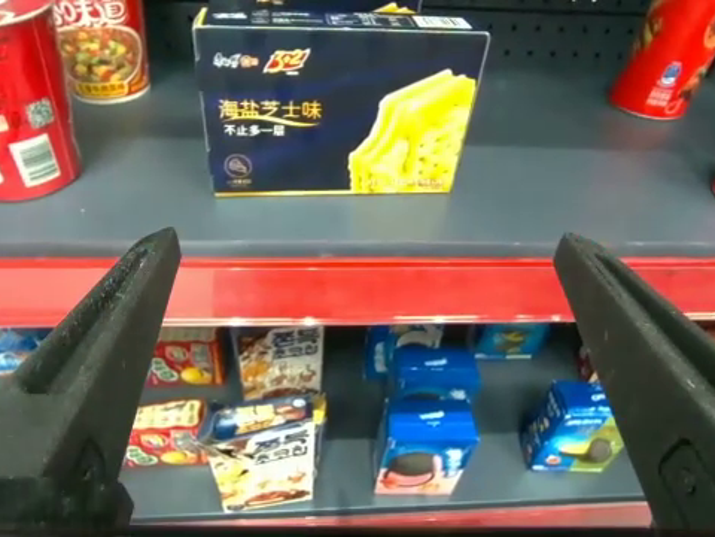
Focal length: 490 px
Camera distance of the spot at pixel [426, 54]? 27.3 cm or so.
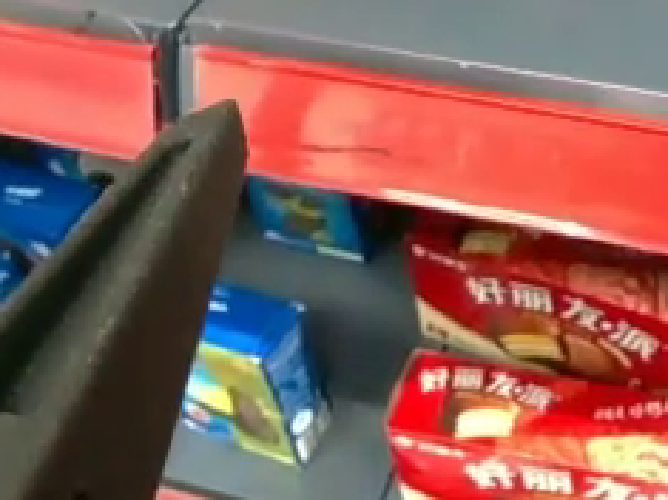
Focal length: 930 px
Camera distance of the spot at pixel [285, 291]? 81.2 cm or so.
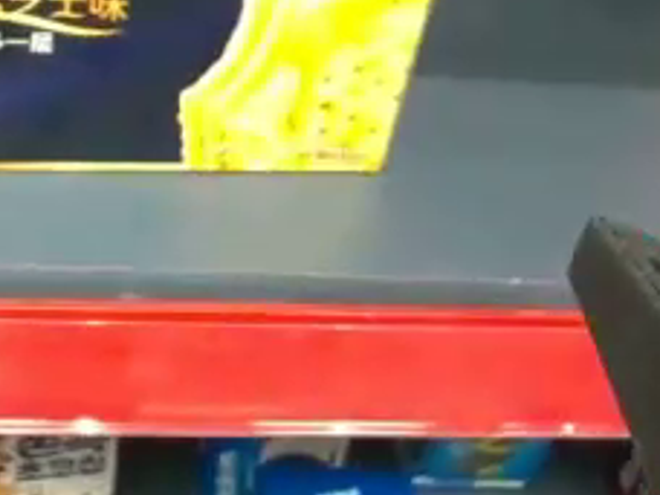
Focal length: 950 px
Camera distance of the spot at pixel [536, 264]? 31.9 cm or so.
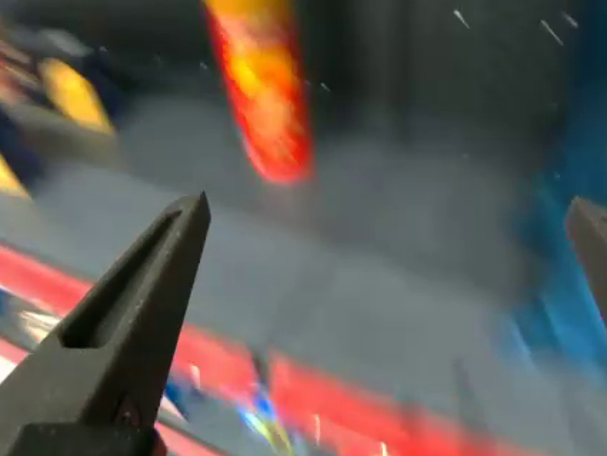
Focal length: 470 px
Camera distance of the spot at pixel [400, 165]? 47.6 cm or so.
